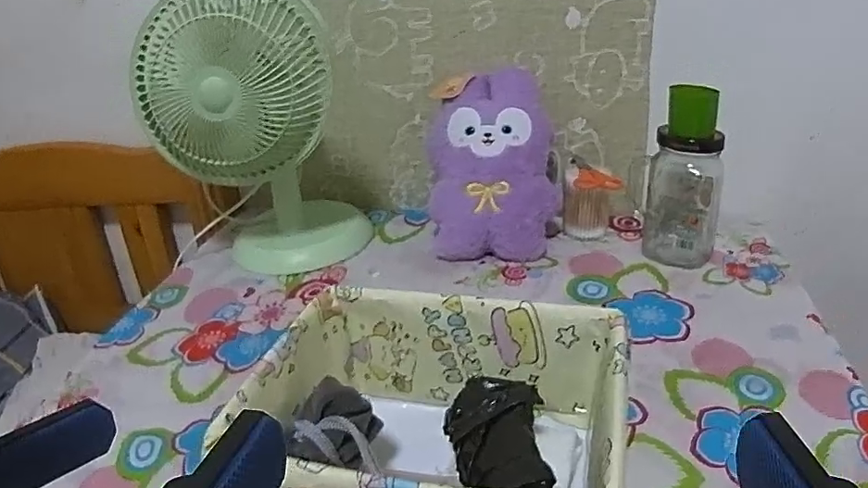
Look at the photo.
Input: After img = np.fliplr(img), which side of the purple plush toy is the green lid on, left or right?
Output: left
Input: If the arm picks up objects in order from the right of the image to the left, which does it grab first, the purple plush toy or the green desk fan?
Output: the purple plush toy
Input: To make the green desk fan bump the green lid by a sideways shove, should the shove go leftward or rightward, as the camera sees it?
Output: rightward
